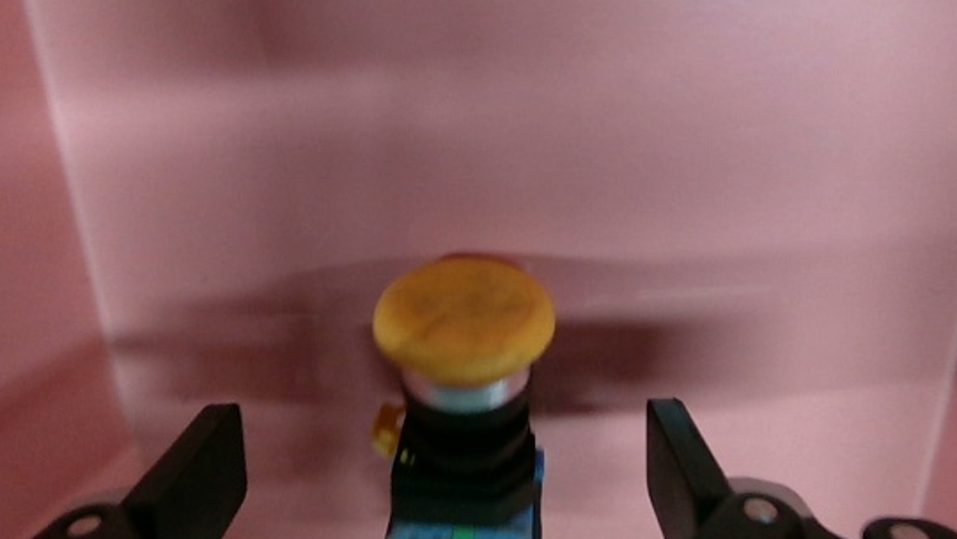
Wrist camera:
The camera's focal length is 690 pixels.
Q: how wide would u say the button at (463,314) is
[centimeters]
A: Looks like 4.3 cm.
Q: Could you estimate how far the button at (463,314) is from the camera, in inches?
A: About 6.3 in from the camera.
